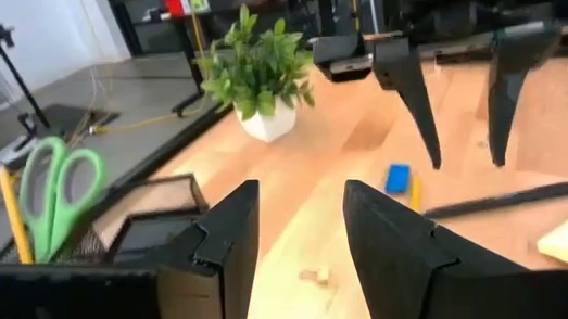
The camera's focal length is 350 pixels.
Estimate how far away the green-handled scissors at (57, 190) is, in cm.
27.7
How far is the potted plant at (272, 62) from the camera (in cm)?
47.1
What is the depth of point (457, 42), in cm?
22.5
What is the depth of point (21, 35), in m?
4.192
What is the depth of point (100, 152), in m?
2.814
